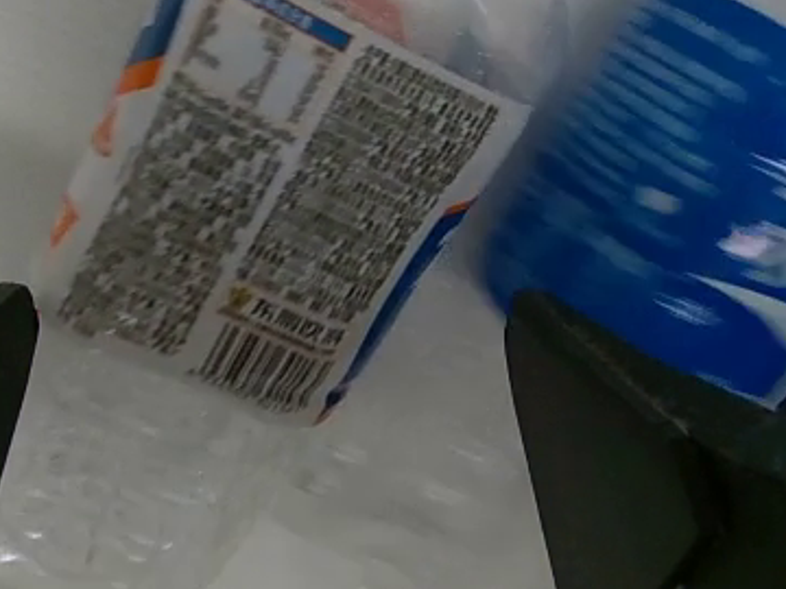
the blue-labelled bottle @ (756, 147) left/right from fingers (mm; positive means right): 80
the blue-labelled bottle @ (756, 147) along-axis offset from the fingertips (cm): 1.5
